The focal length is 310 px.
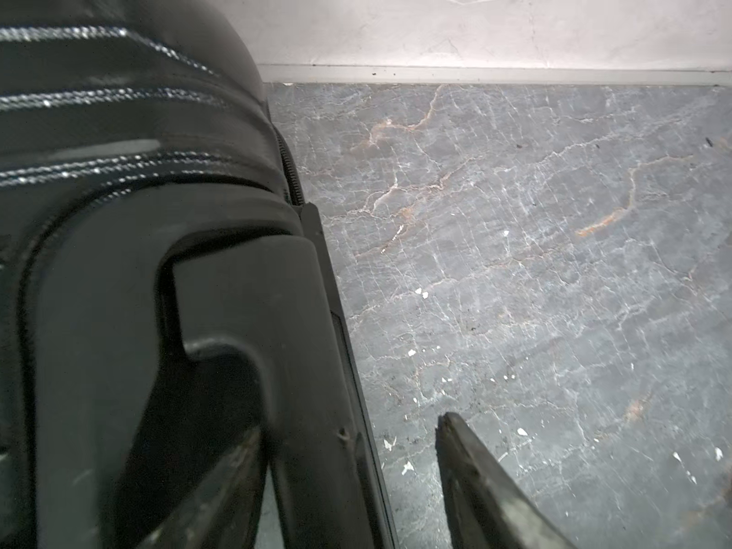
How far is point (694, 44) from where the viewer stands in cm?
37.3

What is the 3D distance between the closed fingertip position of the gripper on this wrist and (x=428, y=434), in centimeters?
20.7

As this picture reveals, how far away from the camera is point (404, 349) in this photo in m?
0.283

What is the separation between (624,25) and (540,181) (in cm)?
18.1

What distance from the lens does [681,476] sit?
313mm

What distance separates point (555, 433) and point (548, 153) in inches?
10.51

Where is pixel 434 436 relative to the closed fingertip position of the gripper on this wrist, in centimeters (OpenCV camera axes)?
(6.4, 8.6, 18.1)

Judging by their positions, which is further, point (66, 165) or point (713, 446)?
point (713, 446)

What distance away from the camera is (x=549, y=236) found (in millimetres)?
326

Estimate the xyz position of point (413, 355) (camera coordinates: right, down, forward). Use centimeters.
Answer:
(4.3, 6.9, 28.4)

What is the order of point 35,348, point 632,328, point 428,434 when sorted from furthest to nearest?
point 632,328
point 428,434
point 35,348

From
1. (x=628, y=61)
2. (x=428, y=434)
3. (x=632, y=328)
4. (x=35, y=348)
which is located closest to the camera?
(x=35, y=348)

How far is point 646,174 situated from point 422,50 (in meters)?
0.286

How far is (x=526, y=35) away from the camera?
0.326m

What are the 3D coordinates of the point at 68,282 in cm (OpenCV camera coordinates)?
(-7.9, 0.2, 7.9)

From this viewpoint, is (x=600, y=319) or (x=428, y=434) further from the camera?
(x=600, y=319)

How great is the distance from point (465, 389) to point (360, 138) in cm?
24.6

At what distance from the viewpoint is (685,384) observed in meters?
0.328

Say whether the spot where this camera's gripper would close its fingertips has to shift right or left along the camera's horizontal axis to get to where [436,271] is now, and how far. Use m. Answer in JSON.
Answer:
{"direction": "right", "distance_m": 0.071}

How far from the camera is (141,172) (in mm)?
86

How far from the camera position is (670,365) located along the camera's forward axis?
32.9 centimetres

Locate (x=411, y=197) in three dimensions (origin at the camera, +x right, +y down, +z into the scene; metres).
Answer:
(0.044, -0.072, 0.305)

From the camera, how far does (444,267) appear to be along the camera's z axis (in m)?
0.301

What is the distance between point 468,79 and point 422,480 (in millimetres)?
378

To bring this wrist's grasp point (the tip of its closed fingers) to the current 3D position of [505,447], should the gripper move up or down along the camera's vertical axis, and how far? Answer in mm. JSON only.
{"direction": "down", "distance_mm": 98}

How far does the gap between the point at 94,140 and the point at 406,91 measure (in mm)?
306

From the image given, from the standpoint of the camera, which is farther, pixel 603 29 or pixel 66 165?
pixel 603 29
